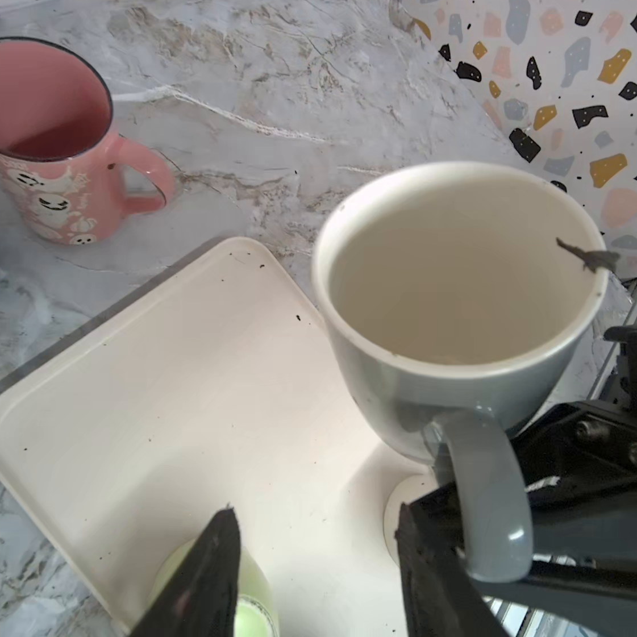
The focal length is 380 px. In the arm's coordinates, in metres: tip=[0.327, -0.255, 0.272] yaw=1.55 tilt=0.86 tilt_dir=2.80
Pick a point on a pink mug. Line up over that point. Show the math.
Pink mug: pixel (30, 98)
Spot straight below the gripper: (212, 482)
Error right in the picture ≈ -0.153 m
Error up in the picture ≈ 0.241 m
Picture right, in the arm's axes = (cos(yaw), sin(yaw)) = (cos(1.55), sin(1.55)) = (0.021, 1.000)
Picture up, in the arm's axes = (-sin(yaw), cos(yaw)) = (-1.000, 0.021)
Move = error right * picture right + error up * picture up = -0.153 * (0.021, 1.000) + 0.241 * (-1.000, 0.021) = (-0.244, -0.148) m
Target = tip + move = (0.327, -0.255) + (-0.244, -0.148) = (0.083, -0.403) m
Length of the move = sqrt((-0.244)^2 + (-0.148)^2) = 0.285 m
Lined up before the move (within 0.02 m)? 0.285 >= 0.02, so no
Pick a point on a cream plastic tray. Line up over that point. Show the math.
Cream plastic tray: pixel (193, 411)
Spot straight below the gripper: (212, 482)
Error right in the picture ≈ -0.021 m
Error up in the picture ≈ 0.055 m
Picture right, in the arm's axes = (cos(yaw), sin(yaw)) = (cos(1.55), sin(1.55)) = (0.021, 1.000)
Picture up, in the arm's axes = (-sin(yaw), cos(yaw)) = (-1.000, 0.021)
Move = error right * picture right + error up * picture up = -0.021 * (0.021, 1.000) + 0.055 * (-1.000, 0.021) = (-0.055, -0.020) m
Target = tip + move = (0.327, -0.255) + (-0.055, -0.020) = (0.272, -0.275) m
Length of the move = sqrt((-0.055)^2 + (-0.020)^2) = 0.059 m
Lined up before the move (within 0.02 m)? 0.059 >= 0.02, so no
